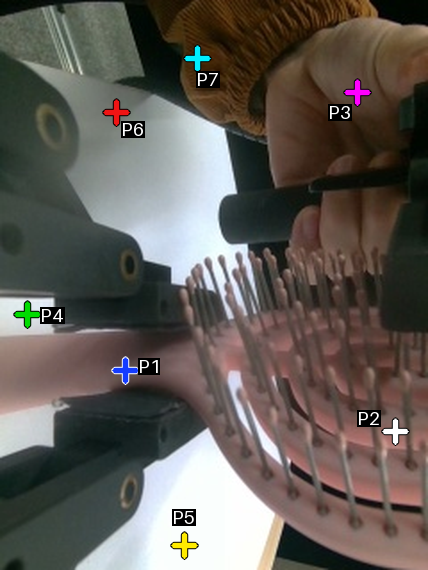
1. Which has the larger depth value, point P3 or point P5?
Point P5
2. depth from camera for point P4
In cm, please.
20.3 cm
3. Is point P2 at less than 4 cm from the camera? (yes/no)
No
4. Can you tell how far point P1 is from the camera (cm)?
8.3 cm
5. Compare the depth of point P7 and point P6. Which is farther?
Point P6
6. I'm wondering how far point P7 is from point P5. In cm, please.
34.3 cm
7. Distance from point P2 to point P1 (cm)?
5.4 cm
